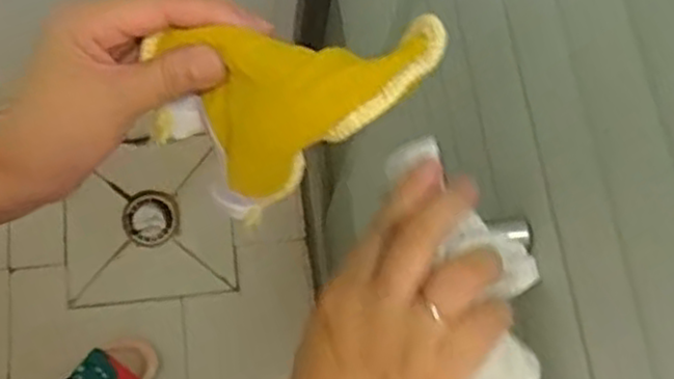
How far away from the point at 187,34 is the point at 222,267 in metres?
1.029

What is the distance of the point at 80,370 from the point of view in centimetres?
123.3

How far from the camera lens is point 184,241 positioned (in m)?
1.345

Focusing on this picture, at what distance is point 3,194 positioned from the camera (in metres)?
0.327

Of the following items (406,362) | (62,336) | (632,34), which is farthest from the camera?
(62,336)

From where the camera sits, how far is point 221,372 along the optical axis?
1.278m

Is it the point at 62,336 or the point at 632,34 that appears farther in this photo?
the point at 62,336

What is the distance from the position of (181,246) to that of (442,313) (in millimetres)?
1029

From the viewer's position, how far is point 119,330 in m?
1.288

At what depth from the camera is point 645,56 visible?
0.295m

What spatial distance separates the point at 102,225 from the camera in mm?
1325

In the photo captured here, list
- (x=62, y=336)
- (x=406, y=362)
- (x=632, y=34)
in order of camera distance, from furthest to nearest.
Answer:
(x=62, y=336), (x=406, y=362), (x=632, y=34)

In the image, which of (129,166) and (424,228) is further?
(129,166)

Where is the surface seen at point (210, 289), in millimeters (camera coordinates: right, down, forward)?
(-217, 171, 1316)

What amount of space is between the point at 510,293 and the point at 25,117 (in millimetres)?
242

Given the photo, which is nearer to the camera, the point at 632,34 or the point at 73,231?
the point at 632,34

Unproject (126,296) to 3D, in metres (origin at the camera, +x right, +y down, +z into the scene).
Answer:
(-0.361, 0.184, 1.305)

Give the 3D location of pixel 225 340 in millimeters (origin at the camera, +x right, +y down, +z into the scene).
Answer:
(-186, 252, 1292)

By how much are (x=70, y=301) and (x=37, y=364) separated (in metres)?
0.114

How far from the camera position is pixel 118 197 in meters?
1.338

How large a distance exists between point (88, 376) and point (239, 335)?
25.2cm

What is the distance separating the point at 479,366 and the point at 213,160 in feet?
3.353

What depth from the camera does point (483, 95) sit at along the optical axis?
45.7 cm
